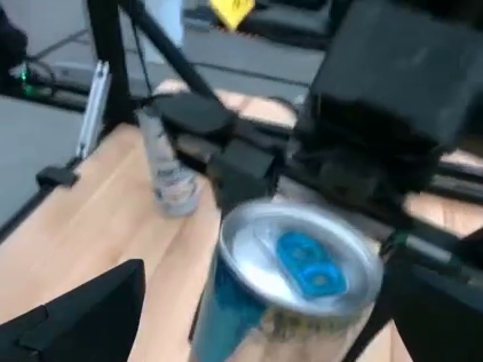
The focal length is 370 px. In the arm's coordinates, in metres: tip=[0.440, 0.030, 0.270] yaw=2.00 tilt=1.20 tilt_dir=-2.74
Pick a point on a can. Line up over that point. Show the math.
Can: pixel (294, 282)
Going straight down, the gripper lands at: (270, 270)
Gap right in the image ≈ 0.006 m
Gap up in the image ≈ -0.007 m
Image right, in the arm's axes = (cos(yaw), sin(yaw)) = (cos(2.00), sin(2.00)) = (-0.416, 0.909)
Image up, in the arm's axes = (-sin(yaw), cos(yaw)) = (-0.909, -0.416)
Move = gap right × image right + gap up × image up = 0.006 × (-0.416, 0.909) + (-0.007) × (-0.909, -0.416) = (0.004, 0.008) m
New position = tip + move = (0.440, 0.030) + (0.004, 0.008) = (0.444, 0.038) m
Length of the move = √(0.004² + 0.008²) = 0.009 m
Already lined up (within 0.02 m)? 0.009 < 0.02, so yes
